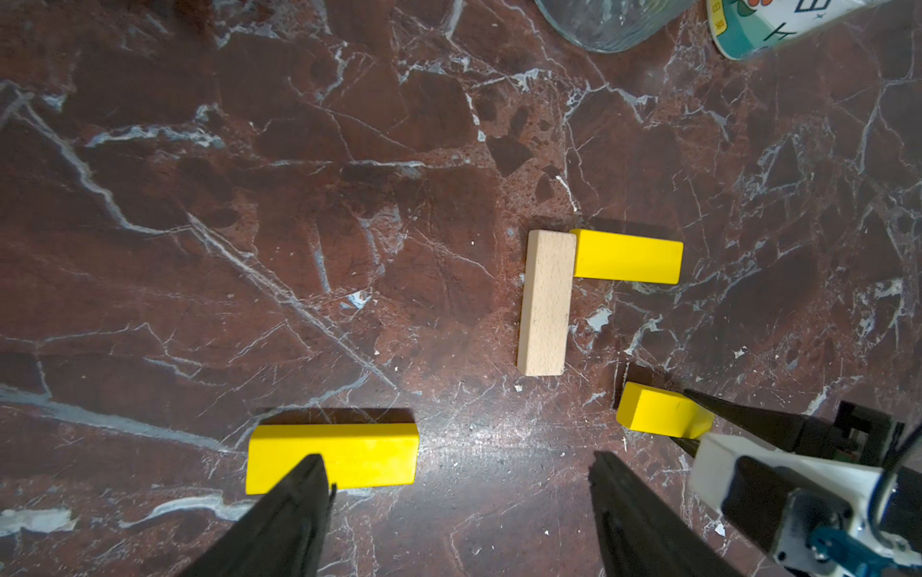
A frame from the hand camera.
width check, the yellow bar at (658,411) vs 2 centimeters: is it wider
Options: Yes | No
Yes

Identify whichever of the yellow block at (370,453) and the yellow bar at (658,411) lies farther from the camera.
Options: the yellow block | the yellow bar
the yellow bar

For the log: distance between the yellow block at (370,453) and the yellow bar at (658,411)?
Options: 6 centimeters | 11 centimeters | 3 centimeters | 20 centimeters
20 centimeters

